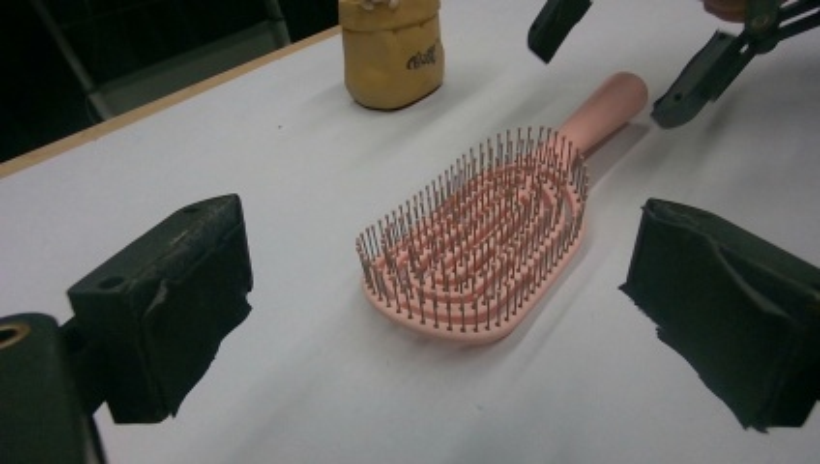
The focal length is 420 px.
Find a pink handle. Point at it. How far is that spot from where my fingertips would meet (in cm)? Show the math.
Where the fingertips would meet: at (447, 239), depth ≈ 11.2 cm
Pink handle: at (615, 101), depth ≈ 24.9 cm
Ahead = object depth - fingertip depth = 24.9 - 11.2 = 13.7 cm
Right of the fingertips ≈ 11.3 cm
Down from the fingertips ≈ -8.0 cm
Total distance = √(ahead² + right² + down²) = √(13.7² + 11.3² + (-8.0)²) = 19.5 cm
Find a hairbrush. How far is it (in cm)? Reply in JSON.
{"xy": [465, 254], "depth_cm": 18.5}
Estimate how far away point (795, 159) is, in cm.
22.9
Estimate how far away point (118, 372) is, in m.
0.064
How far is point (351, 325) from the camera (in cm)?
17.9
